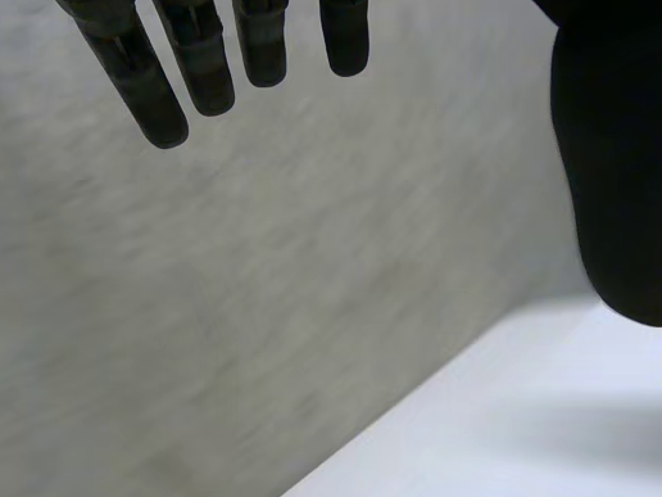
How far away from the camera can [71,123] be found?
1.868 feet

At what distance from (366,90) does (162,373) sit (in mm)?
531

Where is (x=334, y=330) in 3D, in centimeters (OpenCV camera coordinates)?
(0.5, 11.3, 69.4)

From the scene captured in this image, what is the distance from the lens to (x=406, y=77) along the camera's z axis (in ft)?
2.884

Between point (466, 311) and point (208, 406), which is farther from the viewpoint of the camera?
point (466, 311)

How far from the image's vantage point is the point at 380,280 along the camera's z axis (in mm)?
755

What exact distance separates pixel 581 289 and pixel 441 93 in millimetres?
508

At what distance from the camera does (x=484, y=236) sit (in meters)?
0.903

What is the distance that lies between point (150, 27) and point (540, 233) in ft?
2.568

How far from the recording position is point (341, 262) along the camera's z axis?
0.726 meters

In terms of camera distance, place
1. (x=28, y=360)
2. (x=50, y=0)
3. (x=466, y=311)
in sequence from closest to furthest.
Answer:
(x=28, y=360) < (x=50, y=0) < (x=466, y=311)

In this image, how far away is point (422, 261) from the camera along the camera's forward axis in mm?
810

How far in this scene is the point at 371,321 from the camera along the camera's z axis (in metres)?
0.730

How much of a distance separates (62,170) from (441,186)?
0.577 m

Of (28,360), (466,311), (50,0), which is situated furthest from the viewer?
(466,311)

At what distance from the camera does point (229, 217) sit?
64.6cm

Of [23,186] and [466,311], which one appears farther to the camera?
[466,311]

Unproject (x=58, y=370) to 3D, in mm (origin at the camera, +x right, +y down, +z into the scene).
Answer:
(-272, 122, 516)

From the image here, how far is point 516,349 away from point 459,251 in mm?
213

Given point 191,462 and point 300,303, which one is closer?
point 191,462

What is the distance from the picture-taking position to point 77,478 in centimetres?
50.5

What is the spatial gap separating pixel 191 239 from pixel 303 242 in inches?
6.06

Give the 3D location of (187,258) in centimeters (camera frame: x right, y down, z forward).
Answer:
(-17.0, 1.2, 60.9)
